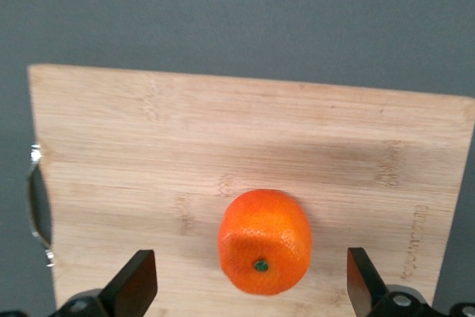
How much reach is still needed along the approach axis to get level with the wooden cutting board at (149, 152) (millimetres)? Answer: 95 mm
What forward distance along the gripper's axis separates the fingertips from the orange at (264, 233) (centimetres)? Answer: 4.6 cm
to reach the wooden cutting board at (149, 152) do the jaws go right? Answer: No
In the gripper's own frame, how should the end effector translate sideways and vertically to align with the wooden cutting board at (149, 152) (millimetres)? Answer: 86 mm left; 49 mm up
